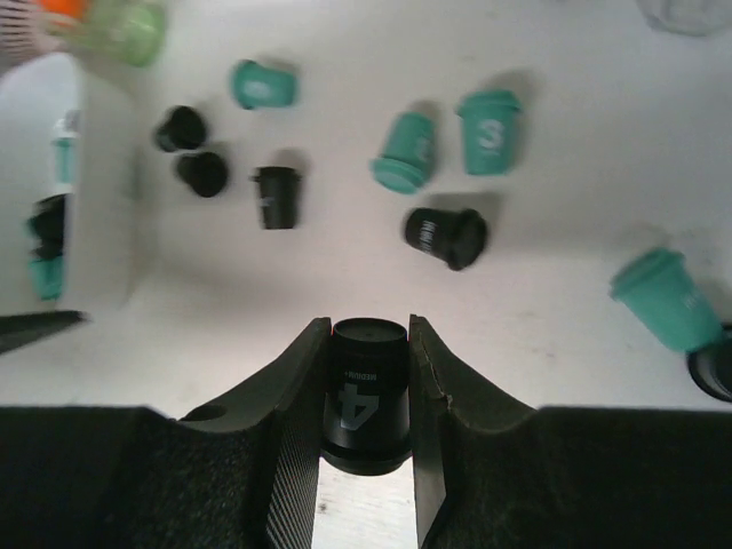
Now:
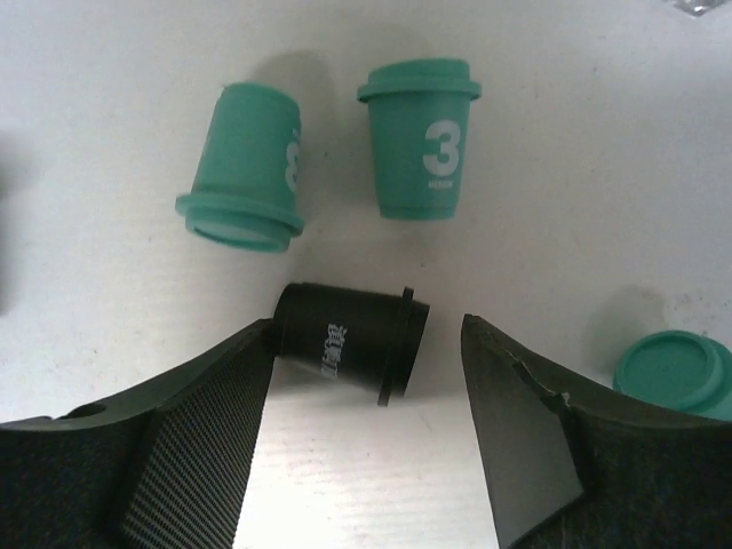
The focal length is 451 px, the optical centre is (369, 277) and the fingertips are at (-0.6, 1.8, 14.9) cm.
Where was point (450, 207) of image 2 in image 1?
[498, 165]
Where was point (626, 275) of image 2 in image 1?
[634, 212]
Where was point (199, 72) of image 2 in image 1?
[386, 108]
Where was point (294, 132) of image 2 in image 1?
[423, 132]
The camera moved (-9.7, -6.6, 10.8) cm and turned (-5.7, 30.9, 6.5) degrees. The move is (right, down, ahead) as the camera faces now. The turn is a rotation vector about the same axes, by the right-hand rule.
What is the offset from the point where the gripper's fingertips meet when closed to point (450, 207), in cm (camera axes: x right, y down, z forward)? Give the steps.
Match in image 1: (498, 165)
Lens distortion: small
Corrected for the turn = (498, 165) rotated by (5.7, -30.9, -6.5) degrees = (232, 115)
Parallax in x = 232 − 450 = -218 px
Pixels from centre = 232 − 369 = -137 px
Depth = (focal length × move right − pixels from centre × move ahead) ÷ parallax = (451 × (-9.7) − (-137) × 10.8) ÷ (-218) = (-4374.7 − (-1479.6)) ÷ (-218) = -2895.1 ÷ (-218) = 13.3 cm
Right of the camera = (x − centre x) × depth ÷ focal length = (450 − 369) × 13.3 ÷ 451 = 2.4 cm
Down from the camera = (y − centre y) × depth ÷ focal length = (207 − 277) × 13.3 ÷ 451 = -2.1 cm
From the fingertips = (right, down, depth) − fingertips = (2.4, -2.1, 13.3) − (-0.6, 1.8, 14.9) = (3.0, -3.9, -1.6) cm
Would closing now pinch that exact spot? no
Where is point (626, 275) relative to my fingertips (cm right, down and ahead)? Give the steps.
Match in image 1: (634, 212)
Lens distortion: small
Corrected for the turn = (634, 212) rotated by (5.7, -30.9, -6.5) degrees = (358, 163)
Parallax in x = 358 − 626 = -268 px
Pixels from centre = 358 − 369 = -11 px
Depth = (focal length × move right − pixels from centre × move ahead) ÷ parallax = (451 × (-9.7) − (-11) × 10.8) ÷ (-268) = (-4374.7 − (-118.8)) ÷ (-268) = -4255.9 ÷ (-268) = 15.9 cm
Right of the camera = (x − centre x) × depth ÷ focal length = (626 − 369) × 15.9 ÷ 451 = 9.1 cm
Down from the camera = (y − centre y) × depth ÷ focal length = (275 − 277) × 15.9 ÷ 451 = -0.1 cm
From the fingertips = (right, down, depth) − fingertips = (9.1, -0.1, 15.9) − (-0.6, 1.8, 14.9) = (9.7, -1.9, 1.0) cm
Would closing now pinch that exact spot? no
